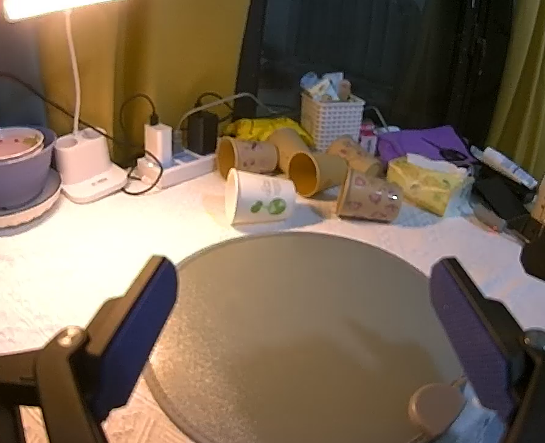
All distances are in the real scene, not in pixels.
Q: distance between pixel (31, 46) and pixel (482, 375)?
I get 60.1 centimetres.
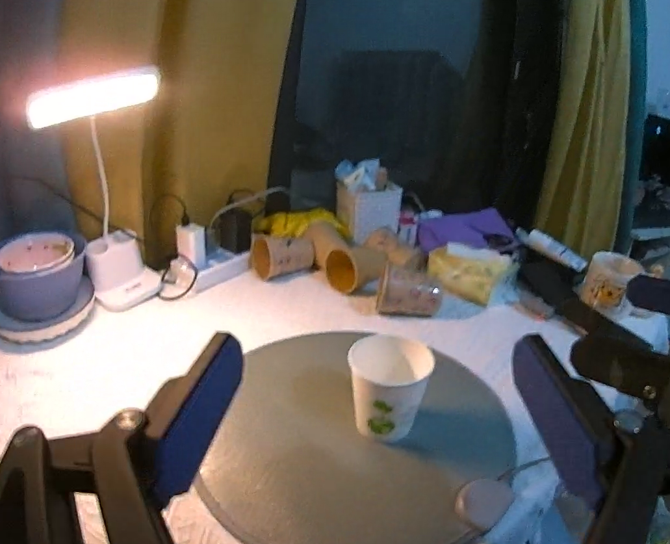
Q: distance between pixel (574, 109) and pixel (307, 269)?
I get 98.3 centimetres.
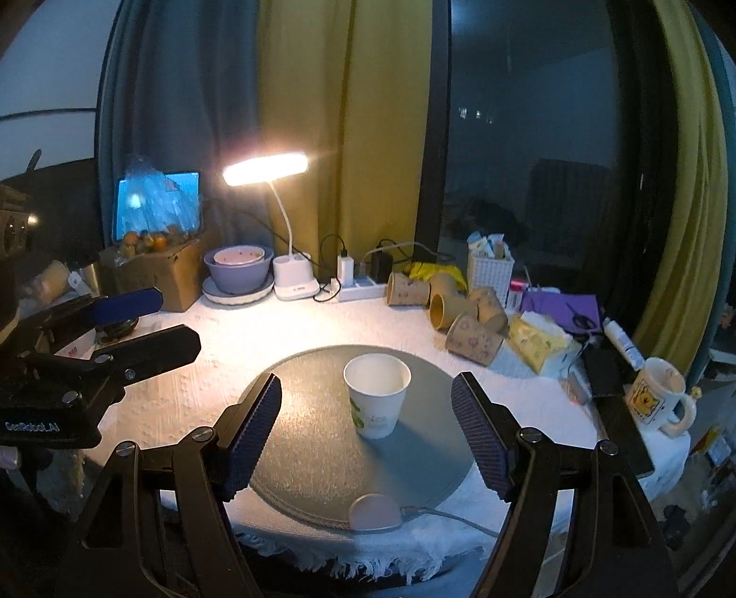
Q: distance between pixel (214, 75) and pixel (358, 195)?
I get 47.4 centimetres.
